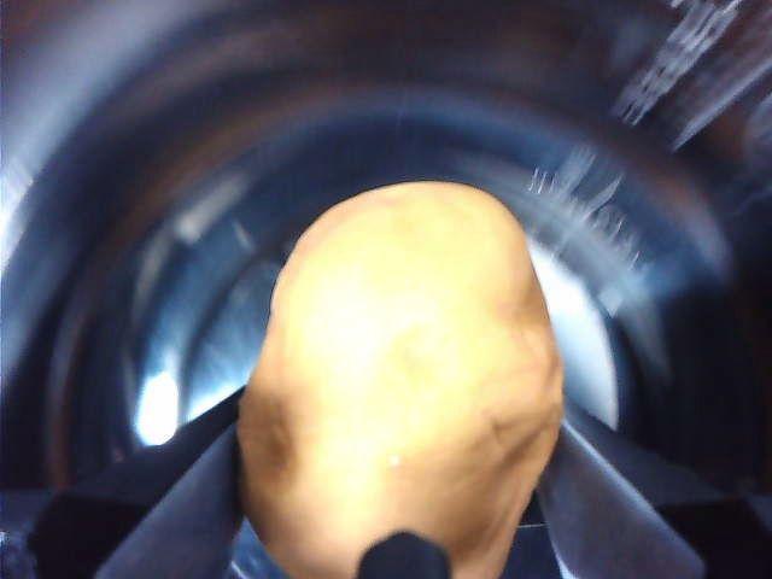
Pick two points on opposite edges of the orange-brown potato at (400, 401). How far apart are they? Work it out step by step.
Actual size: about 6.2 cm
Endpoints: (400, 183), (400, 530)
Size in pixels = 530 - 183 = 347 px
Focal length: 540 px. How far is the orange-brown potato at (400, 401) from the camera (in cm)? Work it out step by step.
Depth = focal length * actual size / size in pixels = 540 * 6.2 / 347 = 9.6 cm
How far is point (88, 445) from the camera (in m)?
0.16
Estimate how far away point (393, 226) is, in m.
0.10
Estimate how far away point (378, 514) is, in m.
0.09
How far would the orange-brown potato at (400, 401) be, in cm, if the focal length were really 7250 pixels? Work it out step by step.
Depth = focal length * actual size / size in pixels = 7250 * 6.2 / 347 = 129.5 cm
